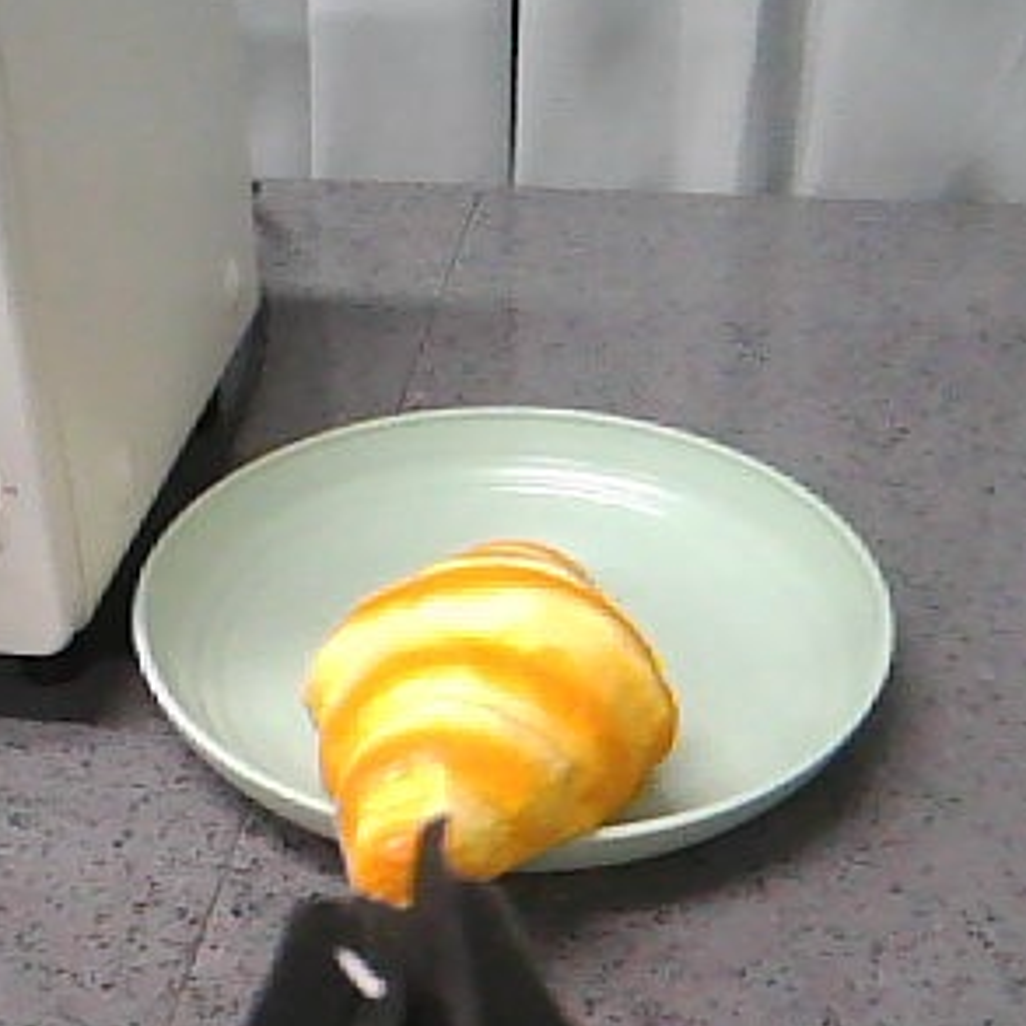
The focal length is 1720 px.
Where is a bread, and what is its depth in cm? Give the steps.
Pixel: (491, 698)
Edges: (326, 785), (640, 638)
Size in pixels = sqrt((640 - 326)^2 + (785 - 638)^2) = 347 px
Real size ≈ 7.5 cm
Distance from the camera = focal length * real size / size in pixels = 1720 * 7.5 / 347 = 37.2 cm
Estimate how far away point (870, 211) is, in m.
0.724
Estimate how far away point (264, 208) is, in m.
0.746
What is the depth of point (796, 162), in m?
0.742
